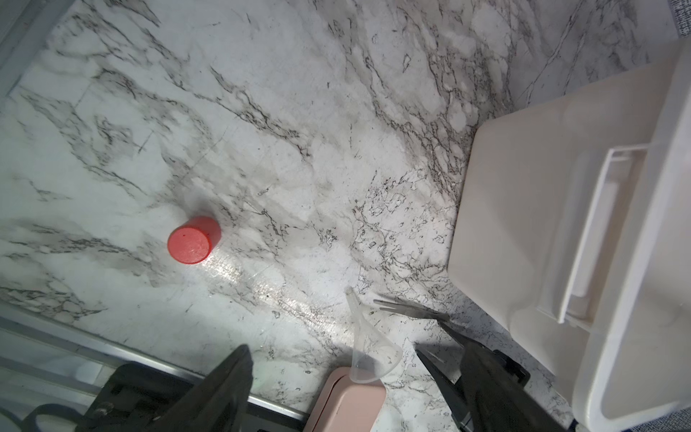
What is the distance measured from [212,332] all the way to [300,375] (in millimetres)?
107

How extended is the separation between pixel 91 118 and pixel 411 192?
0.282 metres

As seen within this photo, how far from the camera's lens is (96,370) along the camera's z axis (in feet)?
0.686

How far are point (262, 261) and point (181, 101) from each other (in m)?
0.144

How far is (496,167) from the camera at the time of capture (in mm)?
241

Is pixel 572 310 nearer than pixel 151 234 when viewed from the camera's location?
Yes

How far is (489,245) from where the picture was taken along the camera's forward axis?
0.240m

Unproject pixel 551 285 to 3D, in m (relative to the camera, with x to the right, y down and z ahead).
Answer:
(0.119, 0.036, 0.147)

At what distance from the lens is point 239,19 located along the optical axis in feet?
0.644

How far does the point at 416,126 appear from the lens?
0.856 ft

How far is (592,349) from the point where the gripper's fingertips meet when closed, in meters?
0.151

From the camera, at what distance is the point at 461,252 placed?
11.02 inches

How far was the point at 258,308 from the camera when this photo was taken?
0.811ft

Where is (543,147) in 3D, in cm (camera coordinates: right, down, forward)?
(15.2, -5.7, 19.5)

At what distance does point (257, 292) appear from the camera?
0.244 metres

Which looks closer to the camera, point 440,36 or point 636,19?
point 440,36

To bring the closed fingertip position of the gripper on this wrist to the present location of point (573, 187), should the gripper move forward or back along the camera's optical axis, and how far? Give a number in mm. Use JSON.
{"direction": "forward", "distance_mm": 46}

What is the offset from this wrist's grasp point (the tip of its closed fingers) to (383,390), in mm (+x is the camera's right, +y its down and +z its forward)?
(33, 133, 187)

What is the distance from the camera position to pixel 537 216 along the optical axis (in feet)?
0.638

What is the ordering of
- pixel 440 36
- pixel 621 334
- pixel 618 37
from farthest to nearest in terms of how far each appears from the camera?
pixel 618 37, pixel 440 36, pixel 621 334

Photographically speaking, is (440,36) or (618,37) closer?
(440,36)

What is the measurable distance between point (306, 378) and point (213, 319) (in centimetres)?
12.4

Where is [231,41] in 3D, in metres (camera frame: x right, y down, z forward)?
(-0.101, -0.138, 0.198)

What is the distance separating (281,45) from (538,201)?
247 millimetres

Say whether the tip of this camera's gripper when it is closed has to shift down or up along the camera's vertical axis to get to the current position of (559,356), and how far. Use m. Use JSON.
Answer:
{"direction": "down", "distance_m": 0.036}

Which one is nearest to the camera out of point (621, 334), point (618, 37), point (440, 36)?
point (621, 334)

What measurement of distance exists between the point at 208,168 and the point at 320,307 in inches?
6.67
